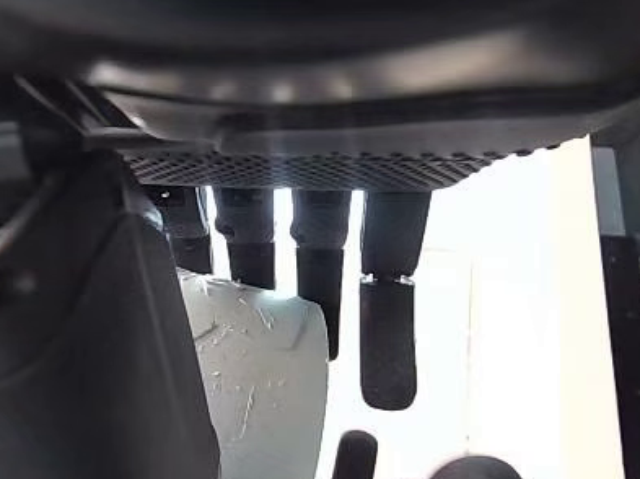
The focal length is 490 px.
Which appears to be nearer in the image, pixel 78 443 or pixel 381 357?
pixel 78 443

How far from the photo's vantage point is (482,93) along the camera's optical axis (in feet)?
0.208

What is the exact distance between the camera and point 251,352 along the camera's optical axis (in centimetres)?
12.1

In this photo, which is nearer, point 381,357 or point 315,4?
point 315,4

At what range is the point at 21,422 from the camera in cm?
5.6

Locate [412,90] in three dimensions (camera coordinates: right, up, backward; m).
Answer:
(0.012, 0.019, -0.062)

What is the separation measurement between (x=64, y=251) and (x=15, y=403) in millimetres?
18

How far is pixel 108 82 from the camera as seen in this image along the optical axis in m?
0.055

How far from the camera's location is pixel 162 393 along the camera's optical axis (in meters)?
0.070

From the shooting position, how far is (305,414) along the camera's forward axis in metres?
0.122

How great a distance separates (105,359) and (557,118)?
6.7 centimetres

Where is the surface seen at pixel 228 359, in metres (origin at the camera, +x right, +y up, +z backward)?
(-0.022, -0.029, -0.117)

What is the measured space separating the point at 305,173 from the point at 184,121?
27 millimetres

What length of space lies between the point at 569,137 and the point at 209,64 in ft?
0.168

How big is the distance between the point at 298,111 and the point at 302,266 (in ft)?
0.271

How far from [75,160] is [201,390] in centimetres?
4.4

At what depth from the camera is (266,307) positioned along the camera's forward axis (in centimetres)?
12.8

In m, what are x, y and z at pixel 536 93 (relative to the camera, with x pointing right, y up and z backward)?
(0.028, 0.019, -0.064)

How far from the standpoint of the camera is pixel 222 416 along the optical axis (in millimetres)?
113

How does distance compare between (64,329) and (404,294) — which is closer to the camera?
(64,329)

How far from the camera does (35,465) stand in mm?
59
